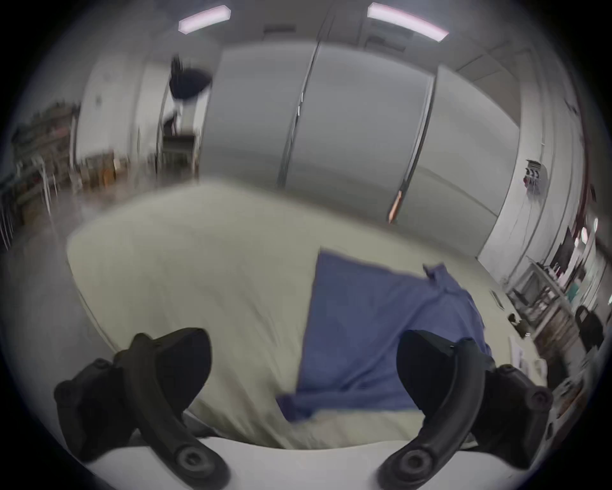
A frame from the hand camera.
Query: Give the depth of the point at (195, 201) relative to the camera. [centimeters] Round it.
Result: 60 centimeters
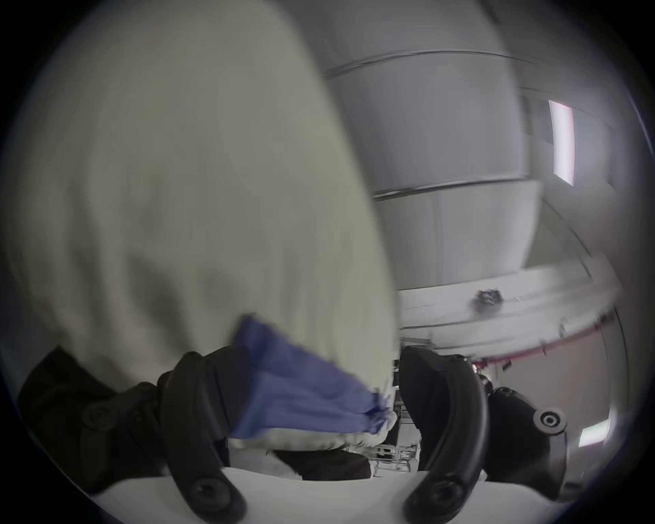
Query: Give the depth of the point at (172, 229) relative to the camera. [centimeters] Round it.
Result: 11 centimeters
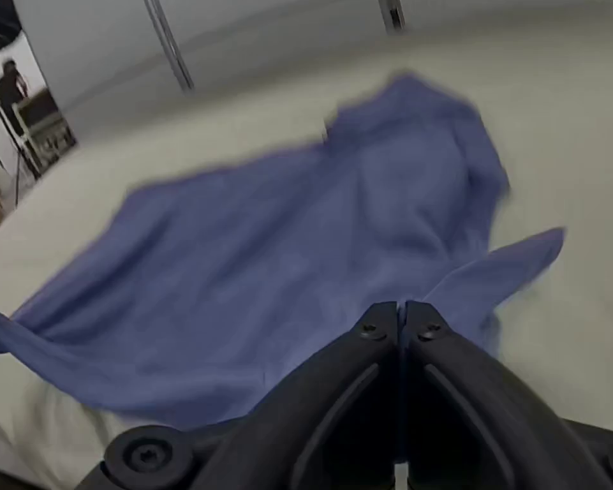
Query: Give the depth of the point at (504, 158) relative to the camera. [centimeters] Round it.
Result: 31 centimeters
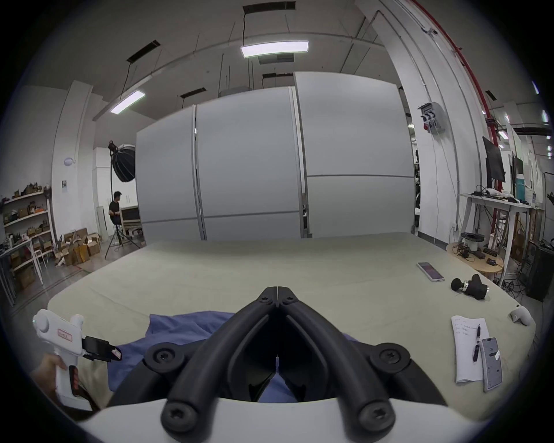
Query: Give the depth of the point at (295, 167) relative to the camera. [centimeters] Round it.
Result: 139 centimeters
